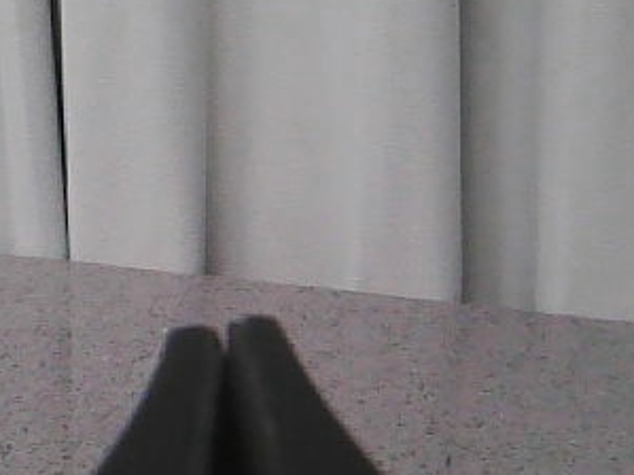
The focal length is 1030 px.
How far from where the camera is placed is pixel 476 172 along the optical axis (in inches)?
26.01

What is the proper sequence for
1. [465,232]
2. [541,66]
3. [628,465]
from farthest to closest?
1. [465,232]
2. [541,66]
3. [628,465]

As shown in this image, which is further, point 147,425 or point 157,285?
point 157,285

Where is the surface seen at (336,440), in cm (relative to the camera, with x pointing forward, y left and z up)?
(9.0, -0.1, -1.7)

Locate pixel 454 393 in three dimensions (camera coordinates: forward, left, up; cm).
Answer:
(55.3, -6.9, -7.8)

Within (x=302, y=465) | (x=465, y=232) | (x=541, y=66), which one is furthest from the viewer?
(x=465, y=232)

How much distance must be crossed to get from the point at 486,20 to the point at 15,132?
31.7 centimetres

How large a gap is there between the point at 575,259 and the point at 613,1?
0.156 m

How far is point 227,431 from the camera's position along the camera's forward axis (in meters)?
0.093

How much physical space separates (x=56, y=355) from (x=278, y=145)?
0.205 metres

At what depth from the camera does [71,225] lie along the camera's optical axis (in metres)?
0.702

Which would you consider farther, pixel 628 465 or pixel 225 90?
pixel 225 90

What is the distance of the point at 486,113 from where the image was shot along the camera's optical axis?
0.649 metres

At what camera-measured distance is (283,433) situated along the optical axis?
9.0cm

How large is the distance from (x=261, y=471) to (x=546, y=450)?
0.438 metres

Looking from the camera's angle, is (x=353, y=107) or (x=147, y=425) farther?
(x=353, y=107)

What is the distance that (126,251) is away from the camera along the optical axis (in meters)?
0.698

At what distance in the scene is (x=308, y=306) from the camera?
650 millimetres

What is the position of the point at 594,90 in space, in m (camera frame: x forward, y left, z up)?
(0.618, -0.161, 0.087)

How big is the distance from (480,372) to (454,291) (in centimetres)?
10.3

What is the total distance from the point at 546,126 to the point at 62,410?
12.83 inches

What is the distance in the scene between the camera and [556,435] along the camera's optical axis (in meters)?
0.516

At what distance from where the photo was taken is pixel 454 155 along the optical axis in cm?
65.1
